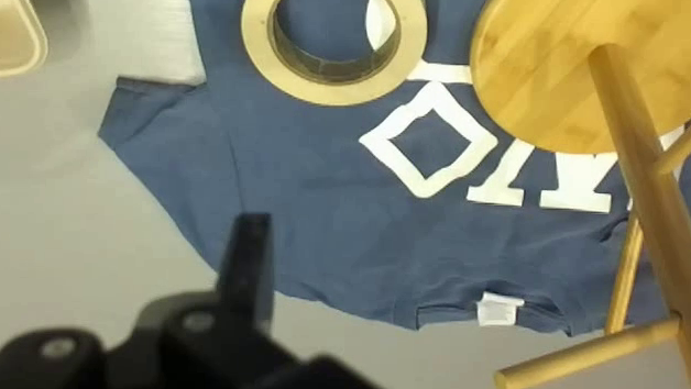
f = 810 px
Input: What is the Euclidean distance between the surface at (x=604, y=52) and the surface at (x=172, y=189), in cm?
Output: Roughly 33.3 cm in a straight line.
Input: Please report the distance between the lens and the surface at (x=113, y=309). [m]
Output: Estimated at 0.744 m.
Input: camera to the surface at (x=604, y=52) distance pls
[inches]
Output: 19.0 in or so.
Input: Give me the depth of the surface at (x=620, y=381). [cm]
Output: The surface at (x=620, y=381) sits about 77.4 cm away.
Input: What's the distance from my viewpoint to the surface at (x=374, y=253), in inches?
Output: About 26.1 in.
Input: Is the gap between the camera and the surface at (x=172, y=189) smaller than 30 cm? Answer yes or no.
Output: No
